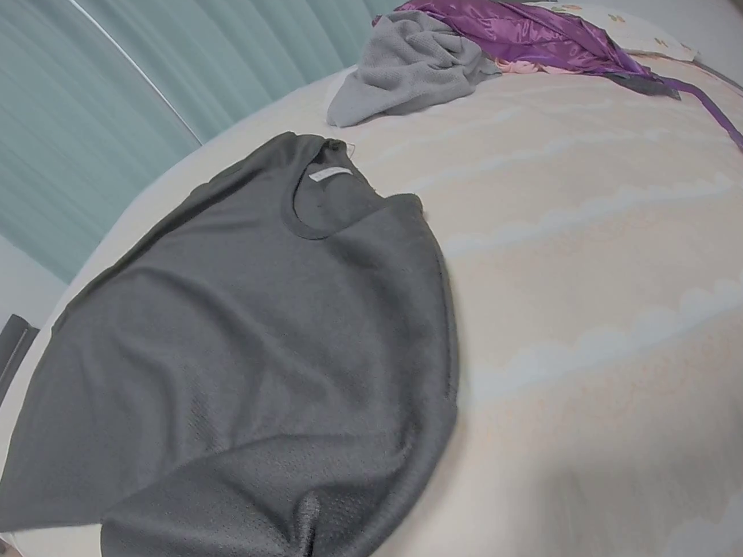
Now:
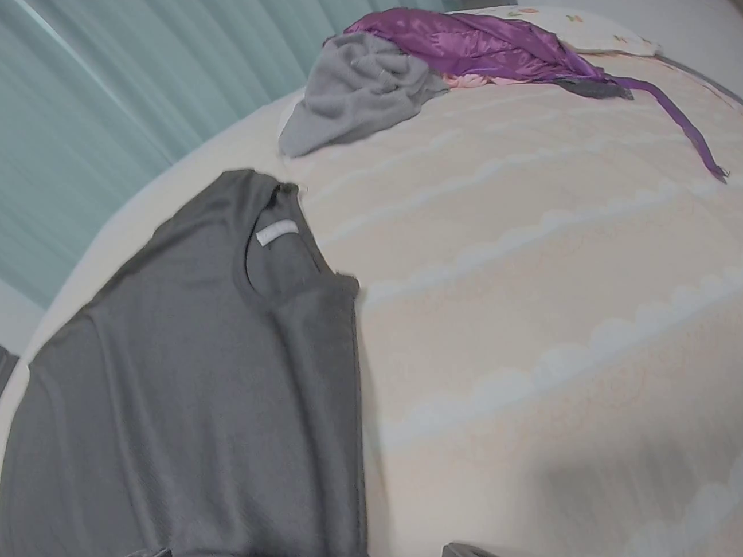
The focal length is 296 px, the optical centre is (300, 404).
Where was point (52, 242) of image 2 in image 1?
[79, 216]
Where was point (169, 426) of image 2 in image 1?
[214, 374]
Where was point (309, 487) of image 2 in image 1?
[402, 436]
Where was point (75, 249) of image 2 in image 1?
[102, 224]
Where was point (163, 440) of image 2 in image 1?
[205, 390]
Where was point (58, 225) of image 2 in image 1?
[86, 199]
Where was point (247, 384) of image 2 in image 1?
[313, 328]
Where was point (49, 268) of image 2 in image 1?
[75, 242]
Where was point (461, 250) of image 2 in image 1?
[543, 210]
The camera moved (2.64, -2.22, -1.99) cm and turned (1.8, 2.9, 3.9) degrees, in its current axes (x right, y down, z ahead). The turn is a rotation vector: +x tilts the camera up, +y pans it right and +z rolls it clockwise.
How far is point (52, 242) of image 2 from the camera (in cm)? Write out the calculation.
Match in image 1: (79, 216)
Lens distortion: too large to triangulate
Depth by eye ≈ 147.9 cm
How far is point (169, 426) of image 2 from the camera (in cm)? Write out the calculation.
Match in image 1: (214, 374)
Lens distortion: small
Corrected for the turn = (214, 374) rotated by (-1.8, -2.9, -3.9) degrees = (196, 389)
Parallax in y = 389 - 426 = -37 px
Pixels from centre = 389 - 404 = -15 px
Depth = (focal length × move down - pixels from centre × move ahead) / parallax = (296 × (-2.22) - (-15) × (-1.99)) / (-37) = (-657.12 - 29.85) / (-37) = -686.97 / (-37) = 18.6 cm
